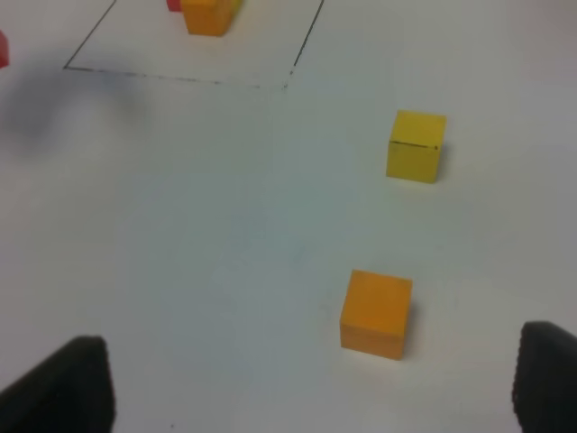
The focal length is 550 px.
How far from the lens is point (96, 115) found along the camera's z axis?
54.1 cm

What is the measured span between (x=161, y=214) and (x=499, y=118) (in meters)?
0.315

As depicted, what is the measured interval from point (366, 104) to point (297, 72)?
85 millimetres

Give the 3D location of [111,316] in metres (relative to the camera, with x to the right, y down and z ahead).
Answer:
(-0.130, 0.072, 0.400)

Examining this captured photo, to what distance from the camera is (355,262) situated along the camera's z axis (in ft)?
1.368

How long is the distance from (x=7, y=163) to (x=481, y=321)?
426 millimetres

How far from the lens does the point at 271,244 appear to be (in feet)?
1.418

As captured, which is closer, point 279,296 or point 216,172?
point 279,296

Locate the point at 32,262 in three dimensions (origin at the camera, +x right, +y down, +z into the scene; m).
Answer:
(-0.202, 0.035, 0.434)

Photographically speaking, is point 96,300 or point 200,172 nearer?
point 96,300

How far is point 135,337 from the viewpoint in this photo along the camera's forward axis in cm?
38.9

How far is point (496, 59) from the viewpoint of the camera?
56.0cm

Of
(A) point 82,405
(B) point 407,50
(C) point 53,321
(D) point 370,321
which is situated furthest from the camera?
(B) point 407,50

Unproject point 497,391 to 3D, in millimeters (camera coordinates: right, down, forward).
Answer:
(131, 111, 351)

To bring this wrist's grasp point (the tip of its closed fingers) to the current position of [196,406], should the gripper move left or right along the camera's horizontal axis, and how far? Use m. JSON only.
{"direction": "left", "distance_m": 0.063}

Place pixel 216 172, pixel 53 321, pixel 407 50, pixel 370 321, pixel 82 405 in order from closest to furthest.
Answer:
pixel 82 405
pixel 370 321
pixel 53 321
pixel 216 172
pixel 407 50

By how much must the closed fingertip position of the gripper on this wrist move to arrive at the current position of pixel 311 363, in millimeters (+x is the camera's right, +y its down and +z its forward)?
(12, 68, 249)

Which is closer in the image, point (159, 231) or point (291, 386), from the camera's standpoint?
point (291, 386)

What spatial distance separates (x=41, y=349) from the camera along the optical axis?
0.387 meters

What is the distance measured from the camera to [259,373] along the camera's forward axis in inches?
14.43

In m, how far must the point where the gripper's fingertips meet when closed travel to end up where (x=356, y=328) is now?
0.235

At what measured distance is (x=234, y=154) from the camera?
0.497 meters

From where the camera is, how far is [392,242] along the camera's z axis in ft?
1.401

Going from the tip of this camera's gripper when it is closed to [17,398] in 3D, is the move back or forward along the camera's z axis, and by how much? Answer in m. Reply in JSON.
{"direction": "back", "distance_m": 0.030}

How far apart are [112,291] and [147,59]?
290 millimetres

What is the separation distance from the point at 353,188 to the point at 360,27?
0.236 meters

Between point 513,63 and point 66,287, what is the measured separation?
46.4 centimetres
